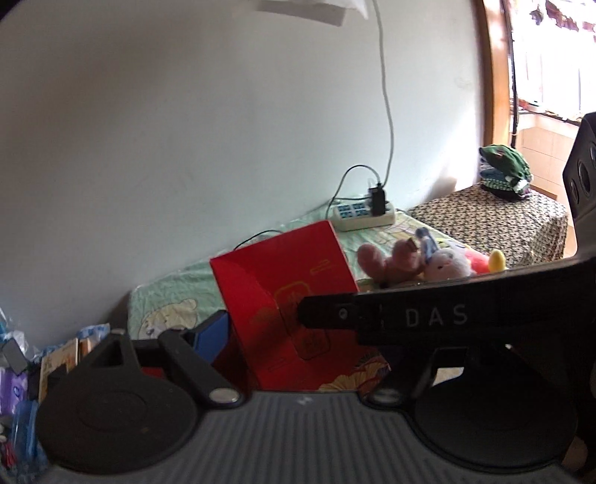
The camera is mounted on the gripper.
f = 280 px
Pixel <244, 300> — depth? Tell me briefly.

The camera depth at pixel <244, 300> is 136 mm.

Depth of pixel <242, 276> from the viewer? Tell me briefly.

The distance from the camera to pixel <242, 276> is 139 mm.

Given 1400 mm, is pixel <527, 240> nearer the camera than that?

Yes

